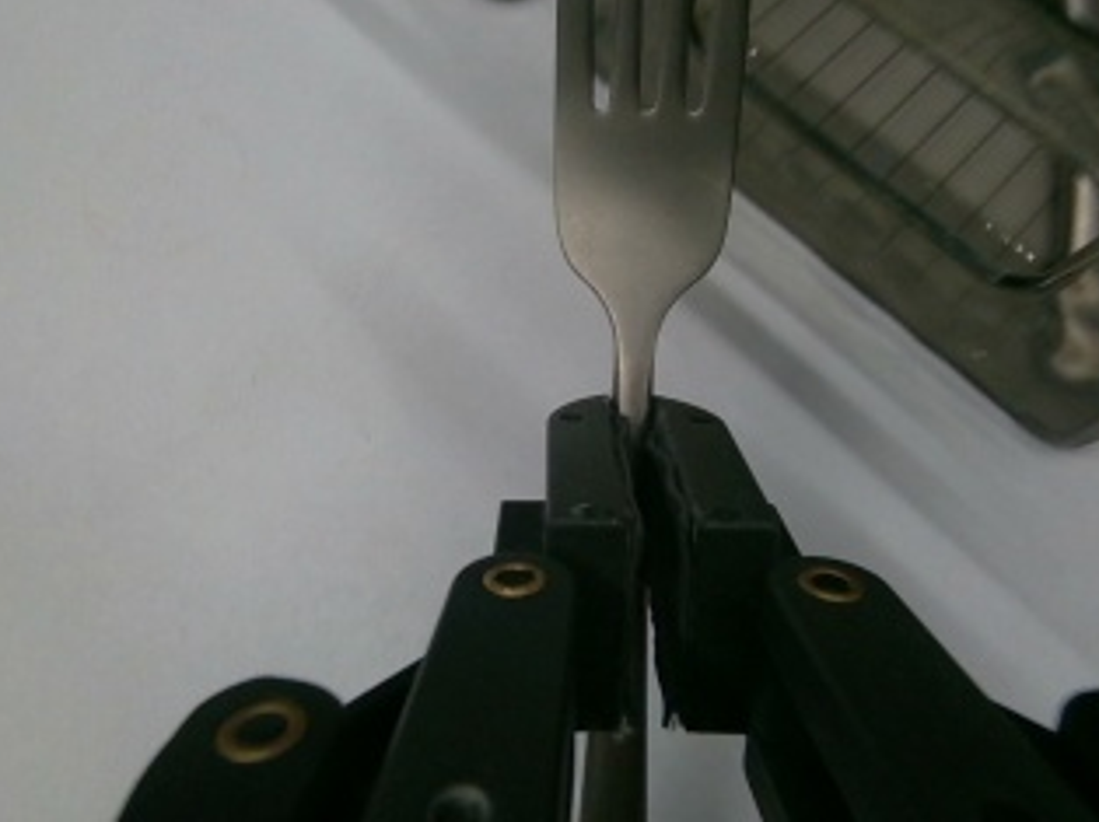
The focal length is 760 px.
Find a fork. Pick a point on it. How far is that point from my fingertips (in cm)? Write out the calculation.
Where the fingertips would meet: pixel (612, 446), depth ≈ 11.2 cm
Fork: pixel (642, 152), depth ≈ 8.3 cm
Forward = object depth - fingertip depth = 8.3 - 11.2 = -2.9 cm
Right of the fingertips ≈ 0.1 cm
Down from the fingertips ≈ -3.4 cm
Distance = sqrt(forward^2 + right^2 + down^2) = sqrt((-2.9)^2 + 0.1^2 + (-3.4)^2) = 4.5 cm
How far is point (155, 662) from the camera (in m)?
0.146
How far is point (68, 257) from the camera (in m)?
0.174
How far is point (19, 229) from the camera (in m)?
0.176
